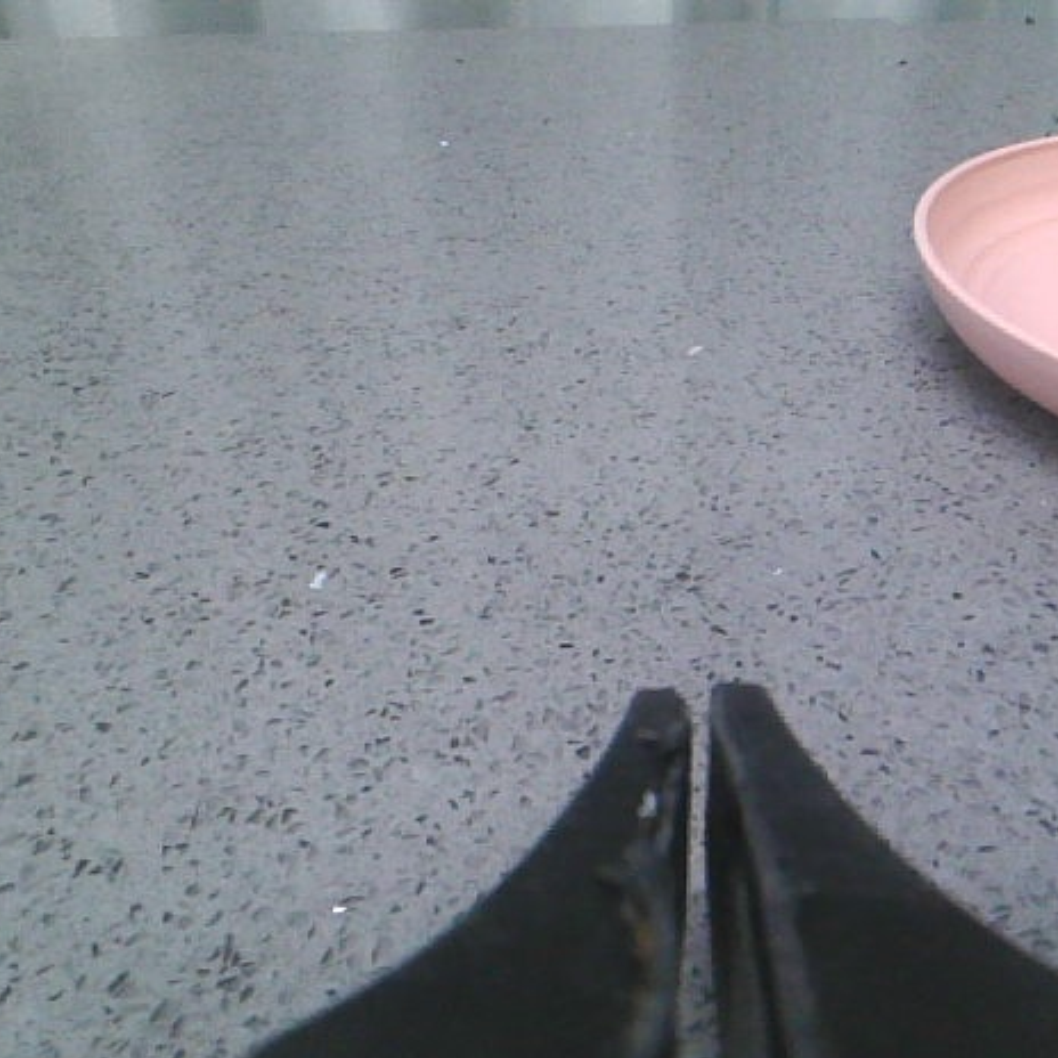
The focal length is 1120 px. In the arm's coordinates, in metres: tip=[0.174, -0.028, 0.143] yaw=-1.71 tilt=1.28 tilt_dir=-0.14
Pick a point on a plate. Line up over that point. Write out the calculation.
Plate: pixel (1056, 249)
Spot straight below the gripper: (677, 1029)
Offset right in the picture ≈ 0.111 m
Offset up in the picture ≈ 0.239 m
Picture right, in the arm's axes = (cos(yaw), sin(yaw)) = (cos(-1.71), sin(-1.71)) = (-0.139, -0.990)
Picture up, in the arm's axes = (-sin(yaw), cos(yaw)) = (0.990, -0.139)
Move = offset right × picture right + offset up × picture up = 0.111 × (-0.139, -0.990) + 0.239 × (0.990, -0.139) = (0.221, -0.143) m
Goal = tip + move = (0.174, -0.028) + (0.221, -0.143) = (0.395, -0.171) m
Distance to move = √(0.221² + (-0.143)²) = 0.263 m
Lined up before moving (within 0.02 m)? 0.263 ≥ 0.02, so no
